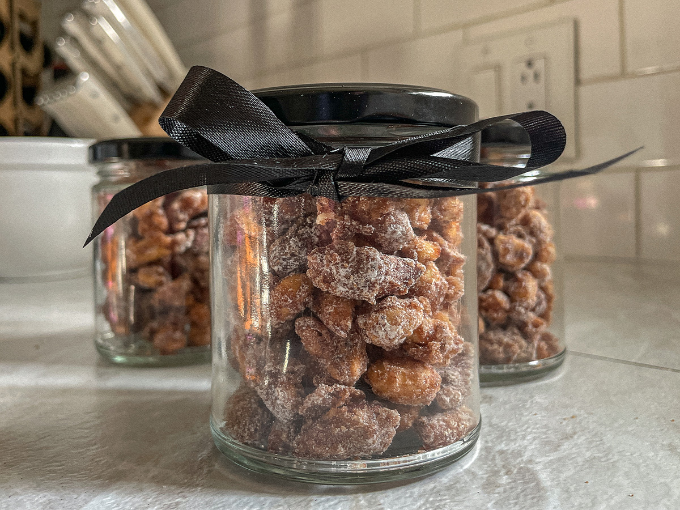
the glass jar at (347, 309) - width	7.4 cm
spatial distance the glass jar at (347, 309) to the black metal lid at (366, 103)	5.7 cm
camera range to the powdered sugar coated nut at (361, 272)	25.9 cm
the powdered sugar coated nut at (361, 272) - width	1.4 cm
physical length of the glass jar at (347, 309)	11.2 cm
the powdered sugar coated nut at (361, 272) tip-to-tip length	3.1 cm
